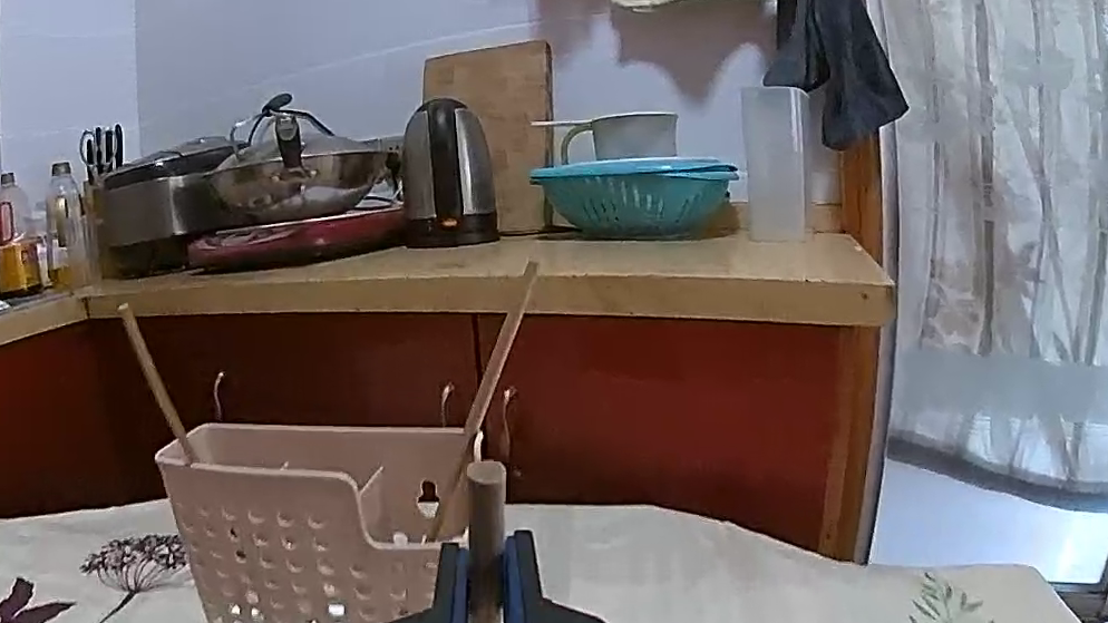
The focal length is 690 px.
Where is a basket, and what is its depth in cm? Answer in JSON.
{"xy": [609, 196], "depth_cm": 89.5}
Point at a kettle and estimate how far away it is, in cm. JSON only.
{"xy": [448, 176], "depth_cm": 97.4}
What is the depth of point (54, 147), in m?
1.40
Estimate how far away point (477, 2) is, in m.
1.15
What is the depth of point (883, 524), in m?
1.29
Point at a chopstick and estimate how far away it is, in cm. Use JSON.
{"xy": [509, 328], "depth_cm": 36.3}
